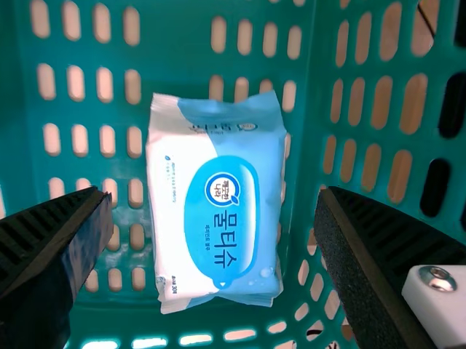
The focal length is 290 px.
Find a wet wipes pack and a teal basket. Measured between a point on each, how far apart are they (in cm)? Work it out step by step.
Wet wipes pack: pixel (214, 152), depth ≈ 16.2 cm
Teal basket: pixel (84, 63), depth ≈ 18.2 cm
Offset across the image ≈ 10.3 cm
Depth offset = 18.2 - 16.2 = 2.0 cm
Total distance = sqrt(offset across the image^2 + depth offset^2) = sqrt(10.3^2 + 2.0^2) = 10.5 cm
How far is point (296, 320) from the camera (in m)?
0.218
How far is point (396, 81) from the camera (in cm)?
13.6
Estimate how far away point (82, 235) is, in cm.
9.1
